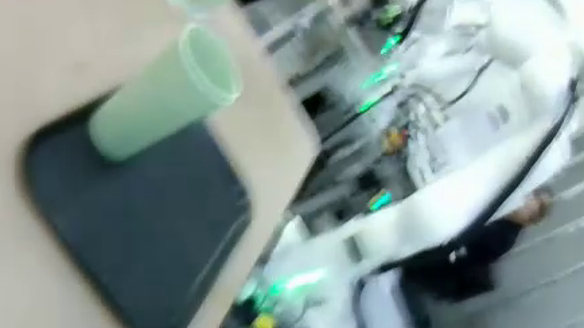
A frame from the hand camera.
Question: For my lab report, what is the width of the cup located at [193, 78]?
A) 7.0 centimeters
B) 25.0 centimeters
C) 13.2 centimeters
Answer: A)

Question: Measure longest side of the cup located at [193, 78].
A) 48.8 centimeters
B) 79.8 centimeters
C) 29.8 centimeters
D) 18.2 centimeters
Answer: D)

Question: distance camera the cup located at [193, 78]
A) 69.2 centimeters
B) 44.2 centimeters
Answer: B)

